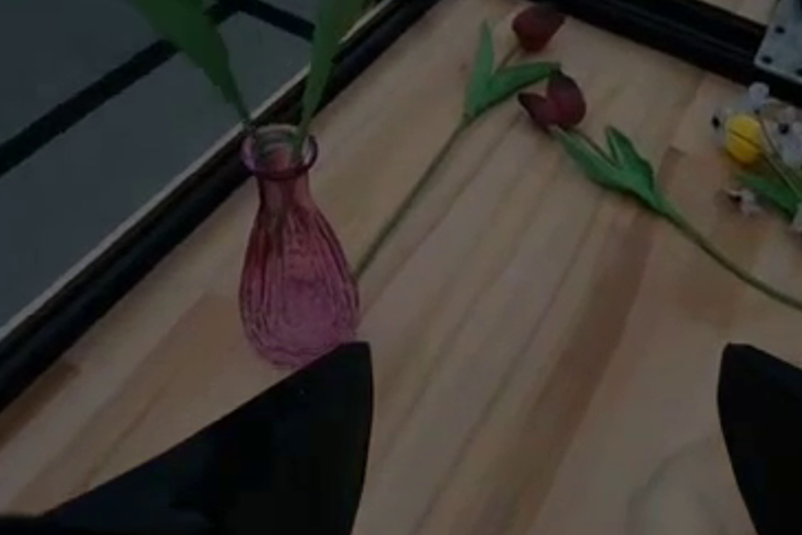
lateral correction for the vase = Left
the vase depth estimate = 37.7 cm
